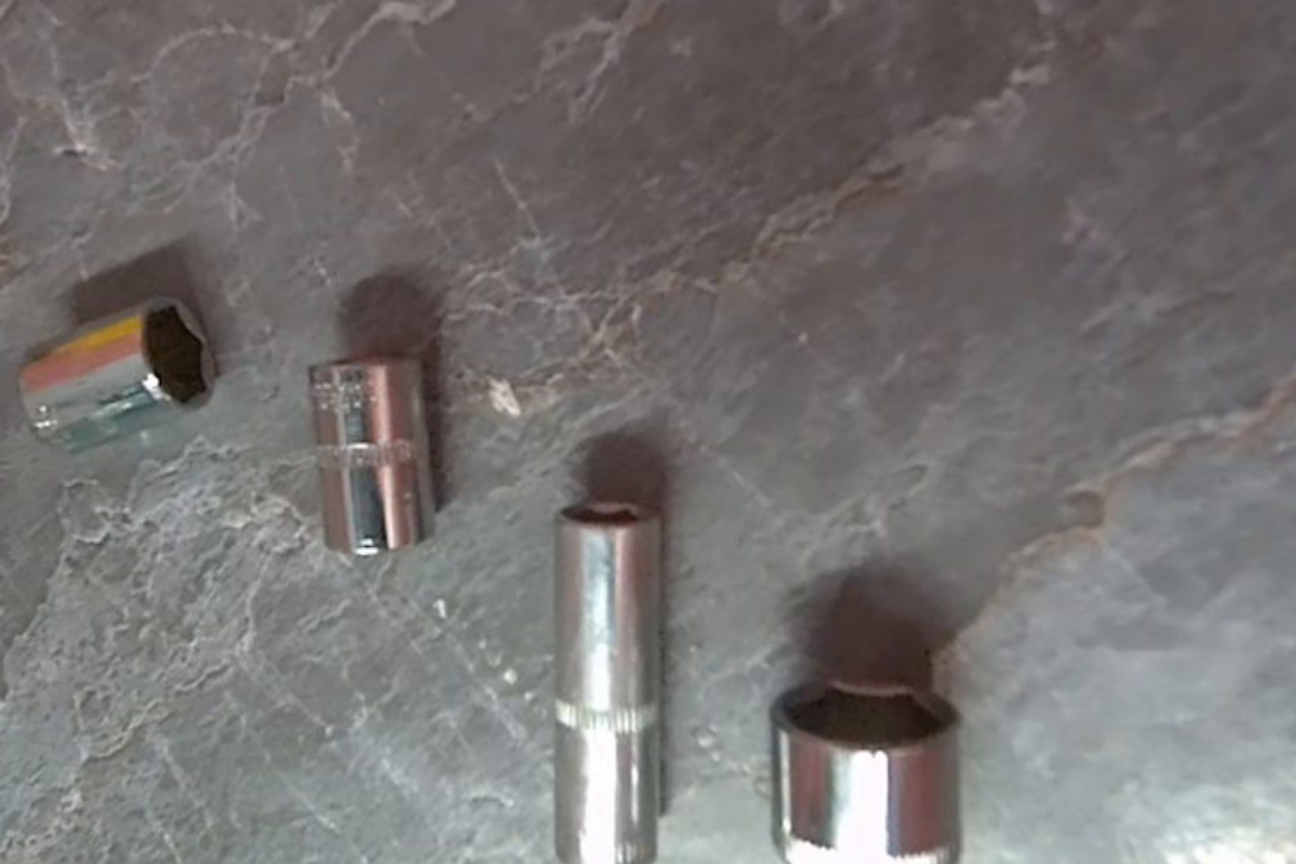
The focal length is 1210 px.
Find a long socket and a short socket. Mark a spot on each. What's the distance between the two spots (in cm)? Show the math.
Long socket: pixel (604, 537), depth: about 16.3 cm
Short socket: pixel (867, 737), depth: about 15.1 cm
Offset across the image: about 3.9 cm
Depth offset = 16.3 - 15.1 = 1.2 cm
Distance = sqrt(offset across the image^2 + depth offset^2) = sqrt(3.9^2 + 1.2^2) = 4.1 cm
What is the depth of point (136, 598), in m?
0.205
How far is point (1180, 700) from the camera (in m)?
0.156
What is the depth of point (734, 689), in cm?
17.4
